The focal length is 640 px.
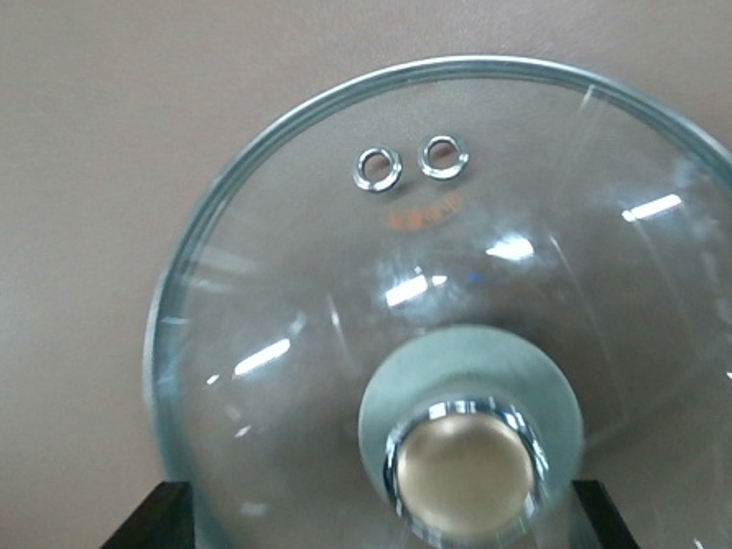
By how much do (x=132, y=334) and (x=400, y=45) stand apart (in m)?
0.145

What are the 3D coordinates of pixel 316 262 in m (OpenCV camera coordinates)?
(-0.017, -0.005, 0.230)

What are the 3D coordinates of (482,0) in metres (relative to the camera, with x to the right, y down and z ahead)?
(0.039, -0.091, 0.206)

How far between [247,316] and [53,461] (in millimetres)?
102

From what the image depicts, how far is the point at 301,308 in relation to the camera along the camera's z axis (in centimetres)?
23.4

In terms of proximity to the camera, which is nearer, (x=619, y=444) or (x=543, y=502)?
(x=543, y=502)

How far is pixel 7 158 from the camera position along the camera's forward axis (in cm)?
24.5

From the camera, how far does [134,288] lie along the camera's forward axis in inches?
9.65

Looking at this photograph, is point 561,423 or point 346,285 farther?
point 346,285

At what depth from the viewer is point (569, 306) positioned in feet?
0.713

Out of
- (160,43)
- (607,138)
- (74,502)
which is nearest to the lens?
(607,138)

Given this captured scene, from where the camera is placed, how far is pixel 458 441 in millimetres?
165

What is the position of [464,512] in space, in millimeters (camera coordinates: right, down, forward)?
(26, 62, 167)

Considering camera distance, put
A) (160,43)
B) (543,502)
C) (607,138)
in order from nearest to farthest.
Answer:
1. (543,502)
2. (607,138)
3. (160,43)

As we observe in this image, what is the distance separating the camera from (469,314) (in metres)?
0.224

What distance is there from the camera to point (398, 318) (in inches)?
8.99

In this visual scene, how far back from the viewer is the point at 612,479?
224 millimetres

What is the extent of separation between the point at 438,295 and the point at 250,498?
108mm

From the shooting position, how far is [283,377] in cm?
24.0

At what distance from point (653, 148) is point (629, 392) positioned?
0.085m

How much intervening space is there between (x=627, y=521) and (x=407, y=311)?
112 millimetres

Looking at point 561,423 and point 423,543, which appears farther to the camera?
point 423,543

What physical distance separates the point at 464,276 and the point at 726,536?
0.441 feet
